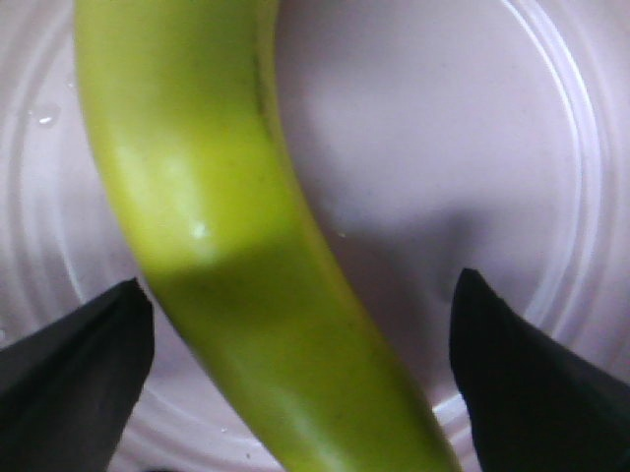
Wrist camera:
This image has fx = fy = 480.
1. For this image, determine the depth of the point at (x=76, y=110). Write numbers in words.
twelve centimetres
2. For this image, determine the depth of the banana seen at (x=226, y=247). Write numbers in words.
nine centimetres
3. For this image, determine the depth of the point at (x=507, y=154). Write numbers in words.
thirteen centimetres
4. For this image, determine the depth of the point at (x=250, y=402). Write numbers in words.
ten centimetres
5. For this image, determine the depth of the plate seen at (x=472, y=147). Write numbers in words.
thirteen centimetres
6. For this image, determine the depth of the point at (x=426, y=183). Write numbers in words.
fourteen centimetres
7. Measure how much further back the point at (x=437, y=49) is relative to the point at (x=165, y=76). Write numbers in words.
four centimetres
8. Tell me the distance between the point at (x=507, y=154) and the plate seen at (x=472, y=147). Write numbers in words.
one centimetre
